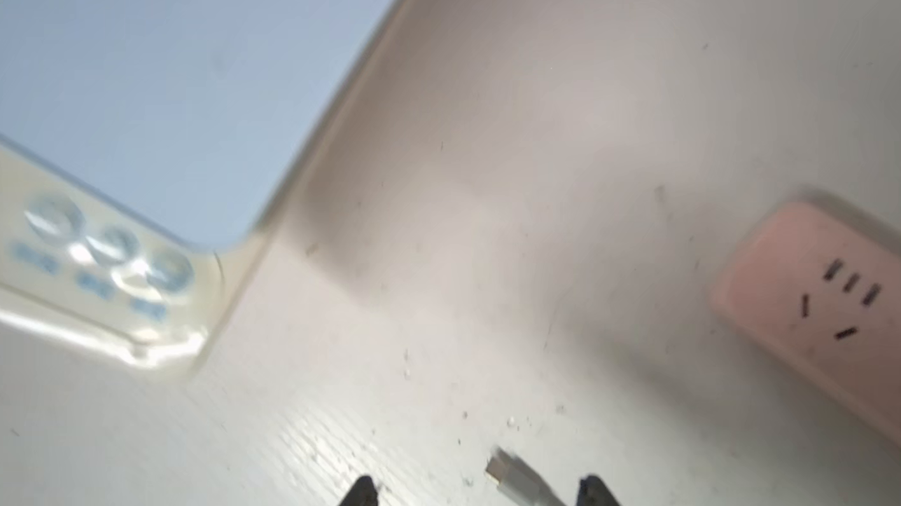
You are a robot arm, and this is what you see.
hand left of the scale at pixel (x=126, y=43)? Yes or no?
no
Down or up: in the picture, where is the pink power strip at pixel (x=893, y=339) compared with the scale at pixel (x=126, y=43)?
down
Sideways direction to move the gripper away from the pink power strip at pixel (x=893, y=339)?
left
